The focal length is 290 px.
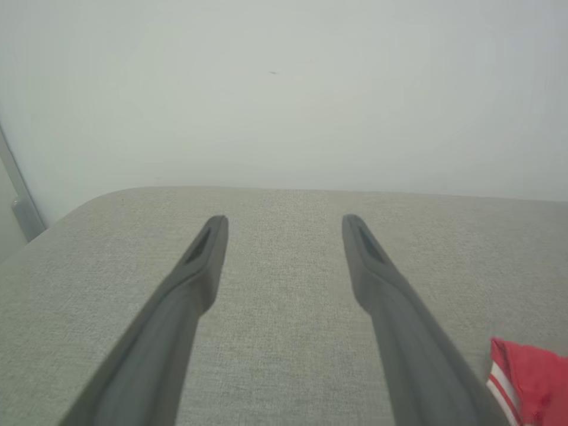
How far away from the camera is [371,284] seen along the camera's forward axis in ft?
0.263

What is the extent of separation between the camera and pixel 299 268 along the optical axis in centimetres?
29.7

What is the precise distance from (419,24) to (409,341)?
1.889ft

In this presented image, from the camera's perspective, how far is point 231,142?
2.013 feet

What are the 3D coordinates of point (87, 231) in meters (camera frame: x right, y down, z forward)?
(-0.255, 0.023, 0.381)

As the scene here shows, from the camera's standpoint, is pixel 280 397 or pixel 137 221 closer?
pixel 280 397

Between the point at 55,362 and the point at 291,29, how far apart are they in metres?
0.547

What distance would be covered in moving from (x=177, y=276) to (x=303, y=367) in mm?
170

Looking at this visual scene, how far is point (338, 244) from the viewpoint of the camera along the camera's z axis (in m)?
0.333

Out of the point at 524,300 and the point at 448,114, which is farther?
the point at 448,114

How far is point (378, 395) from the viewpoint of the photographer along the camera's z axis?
0.636 feet

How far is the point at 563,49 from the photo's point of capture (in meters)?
0.468

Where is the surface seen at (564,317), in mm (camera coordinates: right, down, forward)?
(244, 92, 239)

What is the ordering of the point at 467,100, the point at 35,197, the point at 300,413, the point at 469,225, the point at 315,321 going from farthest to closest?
the point at 35,197 > the point at 467,100 > the point at 469,225 > the point at 315,321 > the point at 300,413

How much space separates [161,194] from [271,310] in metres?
0.309

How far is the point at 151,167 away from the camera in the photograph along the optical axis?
26.10 inches

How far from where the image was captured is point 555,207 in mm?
411

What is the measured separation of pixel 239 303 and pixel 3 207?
0.755 m

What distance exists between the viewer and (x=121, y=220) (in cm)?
39.9

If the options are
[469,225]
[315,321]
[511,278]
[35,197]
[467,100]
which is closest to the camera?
[315,321]

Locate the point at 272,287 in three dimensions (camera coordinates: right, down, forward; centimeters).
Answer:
(-1.2, 7.0, 27.5)

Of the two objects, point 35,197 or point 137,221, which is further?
point 35,197

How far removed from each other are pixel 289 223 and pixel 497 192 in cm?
52.6
